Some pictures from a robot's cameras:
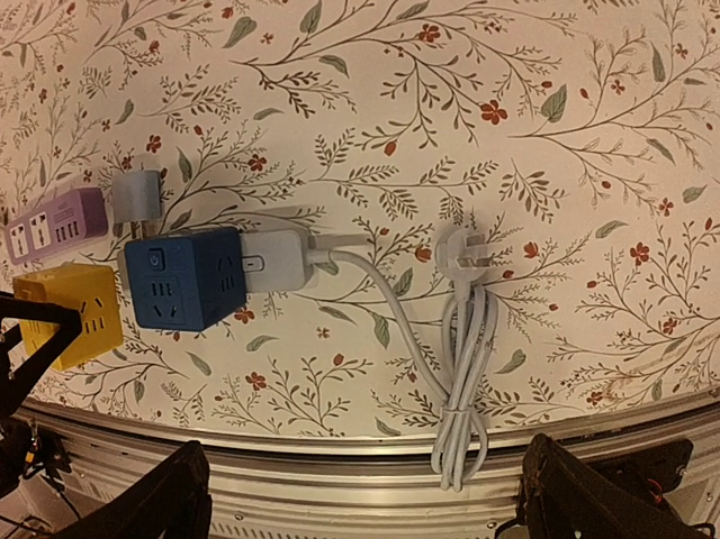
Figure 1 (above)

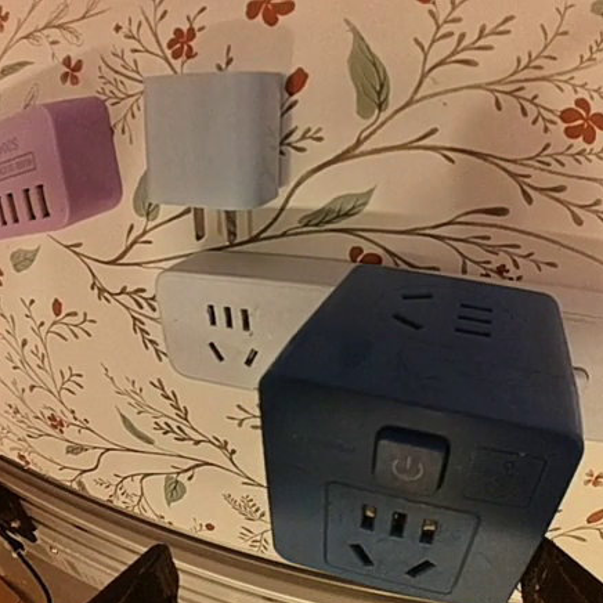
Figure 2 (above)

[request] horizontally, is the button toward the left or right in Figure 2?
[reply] right
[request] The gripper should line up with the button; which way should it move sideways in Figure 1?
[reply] left
